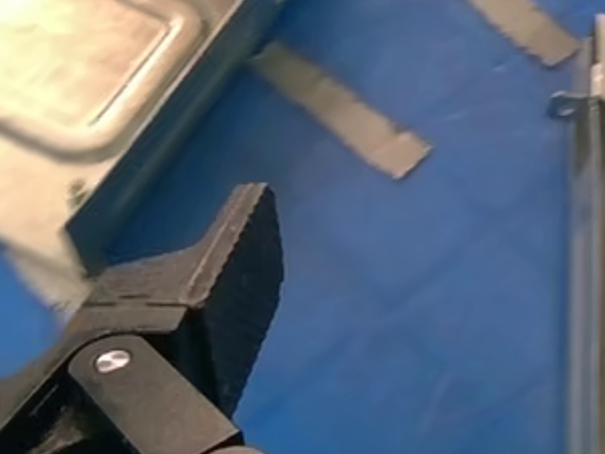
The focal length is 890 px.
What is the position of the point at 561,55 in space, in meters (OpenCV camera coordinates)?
(0.072, -0.048, 0.237)

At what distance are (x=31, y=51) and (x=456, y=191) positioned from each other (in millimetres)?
107

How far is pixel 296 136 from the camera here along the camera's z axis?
225 mm

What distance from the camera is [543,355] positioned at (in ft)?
0.660

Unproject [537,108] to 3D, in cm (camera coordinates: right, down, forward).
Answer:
(6.3, -3.2, 23.0)

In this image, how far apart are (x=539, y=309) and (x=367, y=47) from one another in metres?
0.084

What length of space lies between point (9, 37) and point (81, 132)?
0.033 m

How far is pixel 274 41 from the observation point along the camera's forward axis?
23.6 centimetres

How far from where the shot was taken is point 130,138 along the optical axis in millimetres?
198

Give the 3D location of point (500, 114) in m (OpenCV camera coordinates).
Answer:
(0.052, -0.030, 0.229)

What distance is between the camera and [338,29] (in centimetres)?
23.9

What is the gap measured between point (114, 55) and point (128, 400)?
14.1 centimetres

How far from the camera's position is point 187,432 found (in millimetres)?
96

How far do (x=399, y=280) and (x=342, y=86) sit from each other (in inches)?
2.19

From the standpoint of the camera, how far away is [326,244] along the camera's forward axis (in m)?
0.212

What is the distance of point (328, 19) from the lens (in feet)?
0.791

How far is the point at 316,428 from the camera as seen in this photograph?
7.61 inches

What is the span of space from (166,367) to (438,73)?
14.9 centimetres
